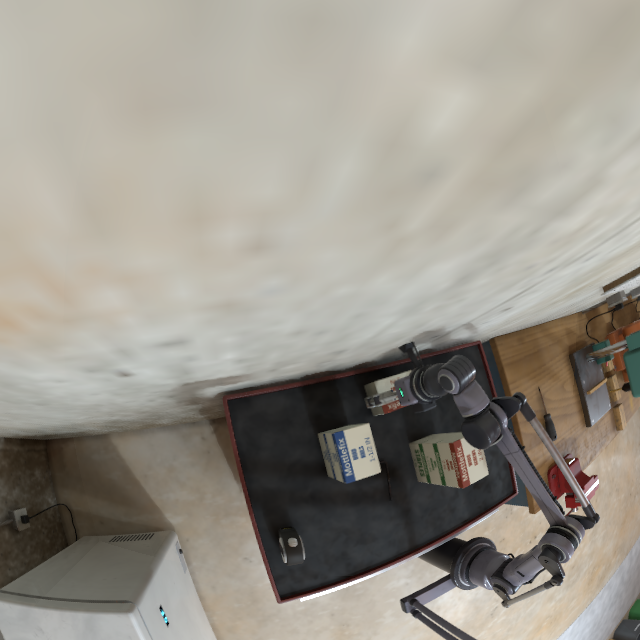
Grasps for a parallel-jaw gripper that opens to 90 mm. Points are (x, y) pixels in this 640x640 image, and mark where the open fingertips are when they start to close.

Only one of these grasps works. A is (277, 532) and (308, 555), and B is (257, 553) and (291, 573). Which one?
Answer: A

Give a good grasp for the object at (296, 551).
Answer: [[275, 548], [306, 544]]

